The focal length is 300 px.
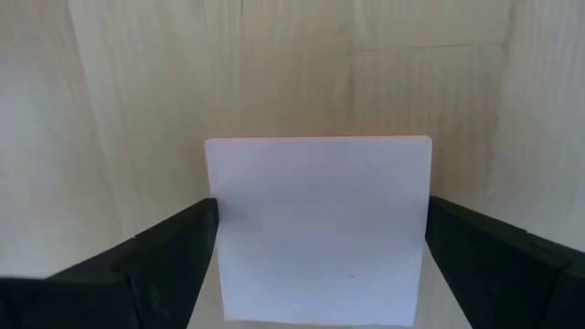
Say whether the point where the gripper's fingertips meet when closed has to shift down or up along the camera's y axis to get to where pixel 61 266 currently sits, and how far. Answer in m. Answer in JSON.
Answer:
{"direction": "down", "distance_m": 0.025}

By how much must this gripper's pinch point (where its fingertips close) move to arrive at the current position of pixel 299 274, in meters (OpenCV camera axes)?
(-0.007, 0.023, 0.004)

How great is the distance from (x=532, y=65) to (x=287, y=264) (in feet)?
0.338

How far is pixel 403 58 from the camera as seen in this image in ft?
0.303

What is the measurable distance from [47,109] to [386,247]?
0.134 m

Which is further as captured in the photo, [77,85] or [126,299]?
[77,85]

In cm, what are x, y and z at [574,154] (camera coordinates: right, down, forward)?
(9.1, -0.3, 9.4)

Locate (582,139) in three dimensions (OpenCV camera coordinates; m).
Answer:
(0.092, -0.008, 0.093)

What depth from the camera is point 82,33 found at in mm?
101

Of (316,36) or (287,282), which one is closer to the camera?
(316,36)

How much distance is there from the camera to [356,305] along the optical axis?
4.46 inches

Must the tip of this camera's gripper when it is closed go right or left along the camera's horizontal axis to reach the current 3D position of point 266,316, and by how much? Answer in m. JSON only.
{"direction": "left", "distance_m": 0.020}

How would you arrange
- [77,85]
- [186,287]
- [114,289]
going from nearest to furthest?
[114,289] → [186,287] → [77,85]

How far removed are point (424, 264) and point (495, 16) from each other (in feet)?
0.279

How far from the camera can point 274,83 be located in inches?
3.87

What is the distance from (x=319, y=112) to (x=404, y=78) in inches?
1.13

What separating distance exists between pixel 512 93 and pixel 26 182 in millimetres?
179

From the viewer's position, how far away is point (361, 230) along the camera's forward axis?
0.107 metres

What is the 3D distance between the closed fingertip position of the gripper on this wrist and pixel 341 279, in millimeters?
26

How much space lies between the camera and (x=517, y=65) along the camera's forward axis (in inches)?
3.52

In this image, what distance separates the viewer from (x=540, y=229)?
0.102m

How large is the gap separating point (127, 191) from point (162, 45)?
56mm

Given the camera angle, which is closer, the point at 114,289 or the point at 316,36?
the point at 114,289

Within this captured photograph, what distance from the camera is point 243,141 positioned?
0.101m

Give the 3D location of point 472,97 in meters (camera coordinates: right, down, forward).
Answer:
(0.057, -0.022, 0.093)

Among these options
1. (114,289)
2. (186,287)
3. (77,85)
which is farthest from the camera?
(77,85)

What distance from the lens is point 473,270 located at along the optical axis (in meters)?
0.081
